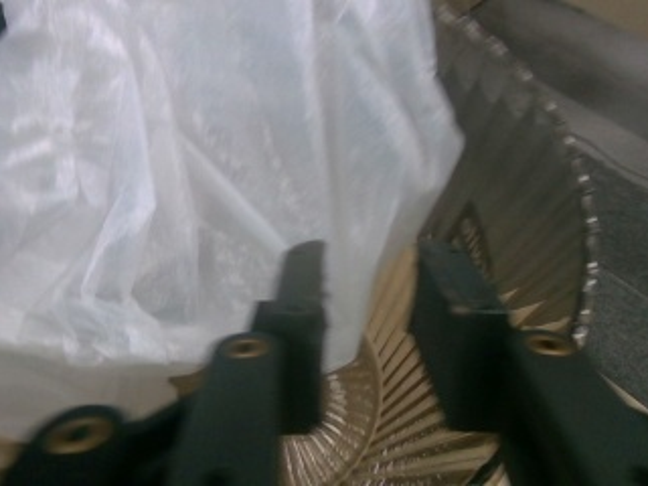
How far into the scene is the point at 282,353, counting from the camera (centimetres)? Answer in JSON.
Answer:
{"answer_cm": 6.9}
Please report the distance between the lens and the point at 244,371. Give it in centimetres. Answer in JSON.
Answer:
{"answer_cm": 6.2}
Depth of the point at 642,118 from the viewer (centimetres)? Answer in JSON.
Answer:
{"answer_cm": 147.3}
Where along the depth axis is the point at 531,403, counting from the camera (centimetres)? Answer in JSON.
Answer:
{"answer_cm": 6.0}
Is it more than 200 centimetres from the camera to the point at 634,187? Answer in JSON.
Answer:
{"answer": false}
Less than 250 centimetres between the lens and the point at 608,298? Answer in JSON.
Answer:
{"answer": true}
